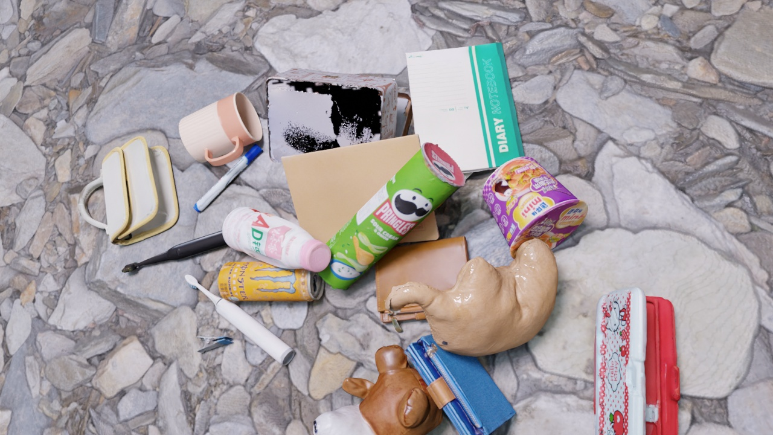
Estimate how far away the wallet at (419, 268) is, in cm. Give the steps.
Edge pixels: (402, 245), (402, 332)
True size ≈ 11.8 cm
Size in the image = 332 − 245 = 87 px
Focal length ≈ 550 px
Depth = focal length × true size ÷ size in the image = 550 × 11.8 ÷ 87 = 74.6 cm
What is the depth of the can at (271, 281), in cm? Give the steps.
Edge pixels: (217, 281), (323, 281)
True size ≈ 15.3 cm
Size in the image = 323 − 217 = 106 px
Depth = focal length × true size ÷ size in the image = 550 × 15.3 ÷ 106 = 79.4 cm
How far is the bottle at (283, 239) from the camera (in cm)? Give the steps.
Edge pixels: (224, 218), (329, 263)
True size ≈ 16.0 cm
Size in the image = √((329 − 224)² + (263 − 218)²) = 114 px
Depth = focal length × true size ÷ size in the image = 550 × 16.0 ÷ 114 = 77.2 cm
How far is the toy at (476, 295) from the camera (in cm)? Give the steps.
Edge pixels: (387, 309), (553, 253)
True size ≈ 20.7 cm
Size in the image = √((553 − 387)² + (309 − 253)²) = 175 px
Depth = focal length × true size ÷ size in the image = 550 × 20.7 ÷ 175 = 65.1 cm
